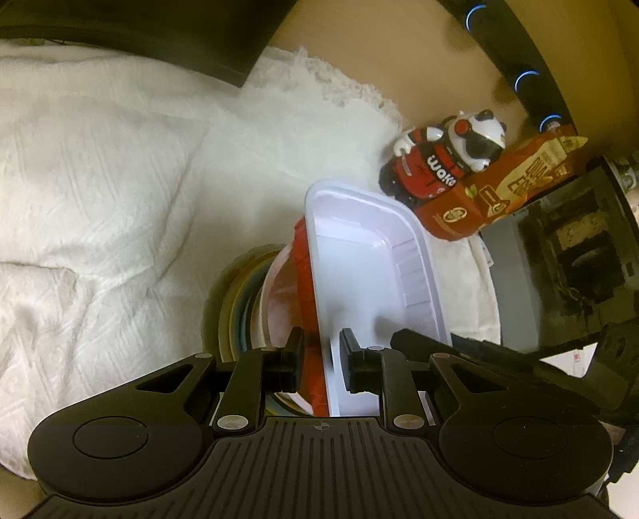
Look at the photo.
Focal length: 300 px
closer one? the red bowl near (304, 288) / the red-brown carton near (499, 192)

The red bowl.

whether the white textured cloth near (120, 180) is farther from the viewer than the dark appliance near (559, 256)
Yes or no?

No.

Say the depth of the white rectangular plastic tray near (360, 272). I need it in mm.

222 mm.

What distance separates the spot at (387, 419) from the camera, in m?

0.061 m.

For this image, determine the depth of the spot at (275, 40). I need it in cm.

34.6 cm.

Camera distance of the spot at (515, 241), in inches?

23.3 in.

